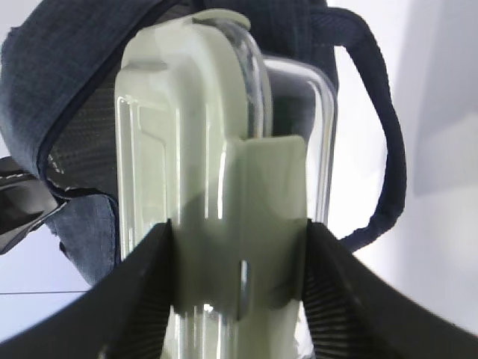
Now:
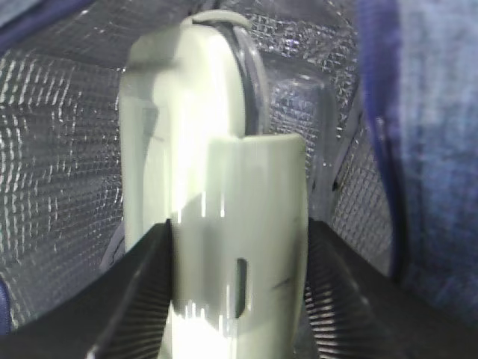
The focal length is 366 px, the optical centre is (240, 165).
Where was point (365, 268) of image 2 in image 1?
on the gripper
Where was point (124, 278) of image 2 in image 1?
on the gripper
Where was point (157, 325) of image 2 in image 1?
on the gripper
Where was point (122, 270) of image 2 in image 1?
on the gripper
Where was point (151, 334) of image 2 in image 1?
on the gripper
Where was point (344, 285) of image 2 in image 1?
on the gripper
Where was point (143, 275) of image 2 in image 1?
on the gripper
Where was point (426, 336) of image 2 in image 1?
on the gripper
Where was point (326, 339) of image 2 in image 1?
on the gripper
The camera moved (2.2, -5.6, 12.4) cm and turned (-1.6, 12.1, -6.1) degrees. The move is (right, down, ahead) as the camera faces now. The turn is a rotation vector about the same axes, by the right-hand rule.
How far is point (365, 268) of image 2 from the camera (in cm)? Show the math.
Match in image 1: it moves with the camera, so can't triangulate
Depth by eye: about 8.7 cm
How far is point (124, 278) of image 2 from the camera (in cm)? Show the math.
Match in image 1: it moves with the camera, so can't triangulate
Depth by eye: about 8.2 cm
